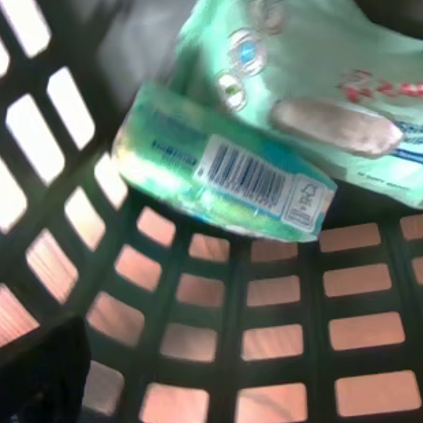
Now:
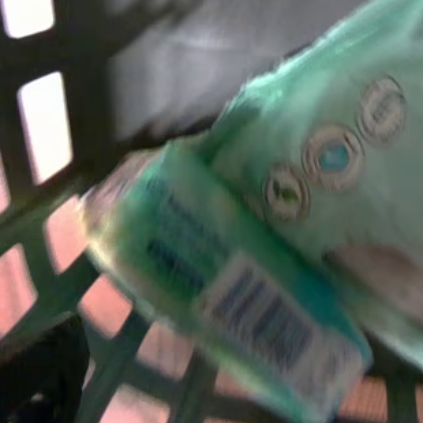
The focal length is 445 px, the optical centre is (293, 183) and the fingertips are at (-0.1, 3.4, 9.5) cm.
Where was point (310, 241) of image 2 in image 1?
[258, 116]
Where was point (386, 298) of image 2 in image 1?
[329, 144]
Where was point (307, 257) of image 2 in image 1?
[263, 130]
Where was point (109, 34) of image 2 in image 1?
[88, 37]
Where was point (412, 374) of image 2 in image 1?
[395, 212]
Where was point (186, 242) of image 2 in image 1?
[175, 136]
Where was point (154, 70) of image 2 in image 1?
[127, 50]
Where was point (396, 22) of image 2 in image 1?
out of view
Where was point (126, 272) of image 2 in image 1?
[144, 165]
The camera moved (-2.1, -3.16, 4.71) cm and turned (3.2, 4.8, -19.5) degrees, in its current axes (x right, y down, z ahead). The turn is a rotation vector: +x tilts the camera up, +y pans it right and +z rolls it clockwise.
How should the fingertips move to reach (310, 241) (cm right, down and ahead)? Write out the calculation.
In image 1: (258, 116)
Lens distortion: small
With the camera's turn undone = (258, 116) rotated by (-3.2, -4.8, 19.5) degrees = (242, 126)
Parallax in y = 126 - 241 = -115 px
Pixels from centre = 126 - 183 = -57 px
Depth = (focal length × move down - pixels from centre × move ahead) / parallax = (445 × (-3.16) - (-57) × 4.71) / (-115) = (-1406.2 - (-268.47)) / (-115) = -1137.73 / (-115) = 9.9 cm
Right of the camera = (x - centre x) × depth / focal length = (310 - 293) × 9.9 / 445 = 0.4 cm
Down from the camera = (y - centre y) × depth / focal length = (241 - 183) × 9.9 / 445 = 1.3 cm
From the fingertips = (right, down, depth) - fingertips = (0.4, 1.3, 9.9) - (-0.1, 3.4, 9.5) = (0.5, -2.1, 0.4) cm
If I closed now, would that point be between the fingertips? maybe
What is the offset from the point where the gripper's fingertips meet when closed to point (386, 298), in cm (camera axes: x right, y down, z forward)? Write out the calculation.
In image 1: (329, 144)
Lens distortion: small
With the camera's turn undone = (329, 144) rotated by (-3.2, -4.8, 19.5) degrees = (299, 176)
Parallax in y = 176 - 298 = -122 px
Pixels from centre = 176 - 183 = -7 px
Depth = (focal length × move down - pixels from centre × move ahead) / parallax = (445 × (-3.16) - (-7) × 4.71) / (-122) = (-1406.2 - (-32.97)) / (-122) = -1373.23 / (-122) = 11.3 cm
Right of the camera = (x - centre x) × depth / focal length = (386 - 293) × 11.3 / 445 = 2.4 cm
Down from the camera = (y - centre y) × depth / focal length = (298 - 183) × 11.3 / 445 = 2.9 cm
From the fingertips = (right, down, depth) - fingertips = (2.4, 2.9, 11.3) - (-0.1, 3.4, 9.5) = (2.5, -0.5, 1.8) cm
If I closed now, would that point be between the fingertips? no
